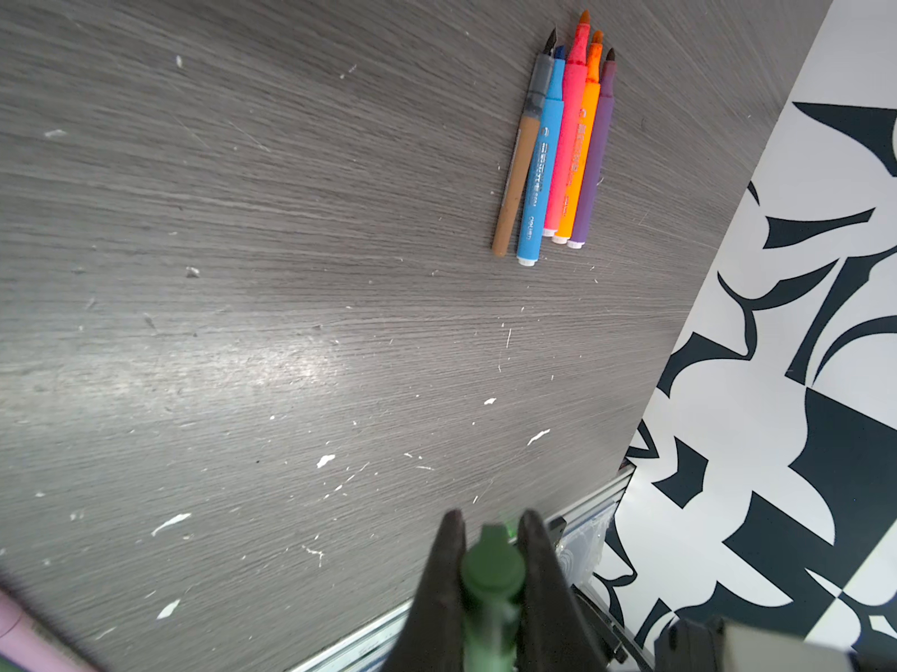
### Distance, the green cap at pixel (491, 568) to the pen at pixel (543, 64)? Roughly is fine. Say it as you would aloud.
Two hundred thirty-one millimetres

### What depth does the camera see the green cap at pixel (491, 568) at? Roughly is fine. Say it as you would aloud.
Seventy-six millimetres

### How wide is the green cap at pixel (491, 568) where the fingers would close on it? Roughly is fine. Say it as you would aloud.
Thirteen millimetres

